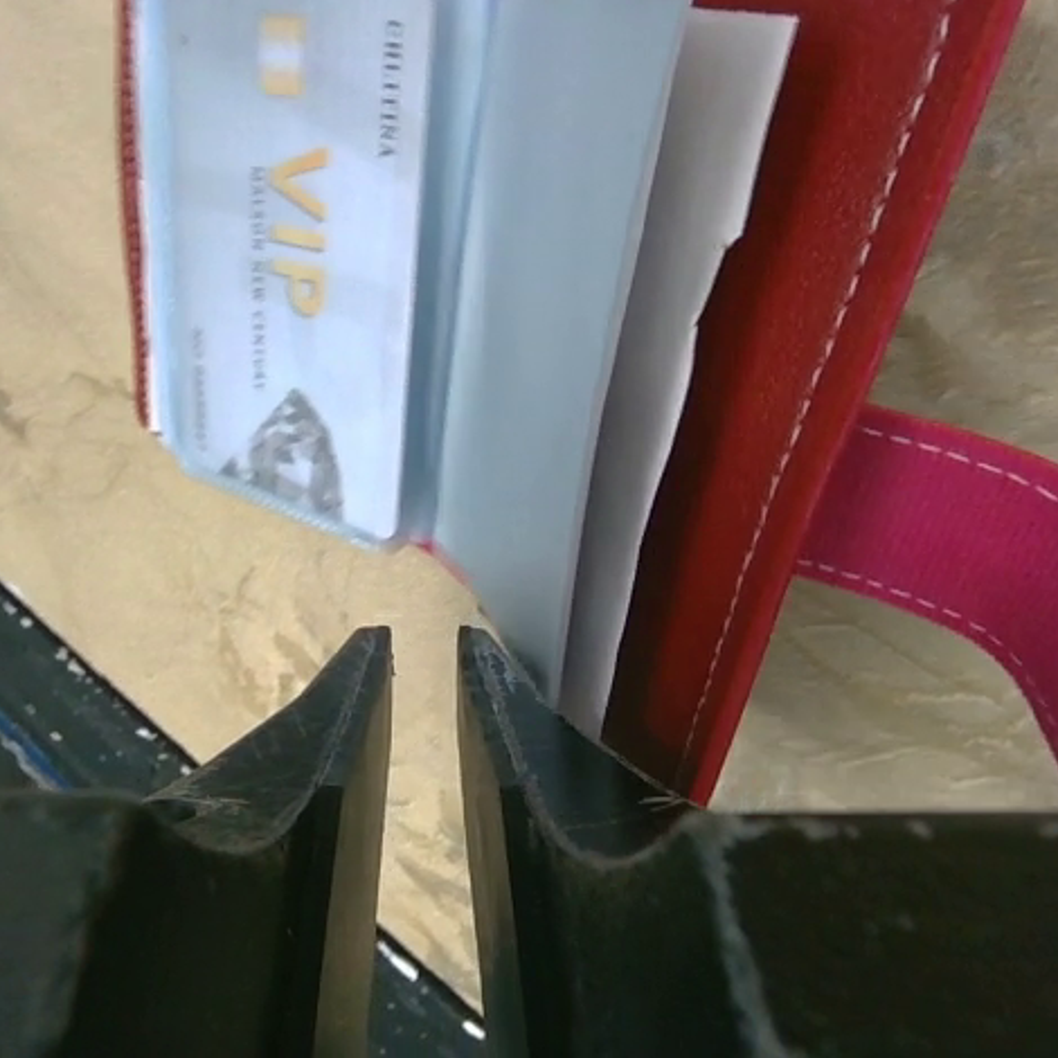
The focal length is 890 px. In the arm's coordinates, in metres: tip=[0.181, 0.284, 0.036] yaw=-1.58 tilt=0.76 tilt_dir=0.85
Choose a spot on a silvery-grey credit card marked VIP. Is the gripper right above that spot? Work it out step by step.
Silvery-grey credit card marked VIP: pixel (282, 97)
Spot straight below the gripper: (501, 589)
Error right in the image ~ -0.031 m
Error up in the image ~ 0.085 m
Image right, in the arm's axes = (cos(yaw), sin(yaw)) = (cos(-1.58), sin(-1.58)) = (-0.009, -1.000)
Image up, in the arm's axes = (-sin(yaw), cos(yaw)) = (1.000, -0.009)
Move = error right * image right + error up * image up = -0.031 * (-0.009, -1.000) + 0.085 * (1.000, -0.009) = (0.085, 0.030) m
Goal = tip + move = (0.181, 0.284) + (0.085, 0.030) = (0.266, 0.314) m
Length of the move = sqrt(0.085**2 + 0.030**2) = 0.090 m
Lined up (within 0.02 m)? 0.090 >= 0.02, so no
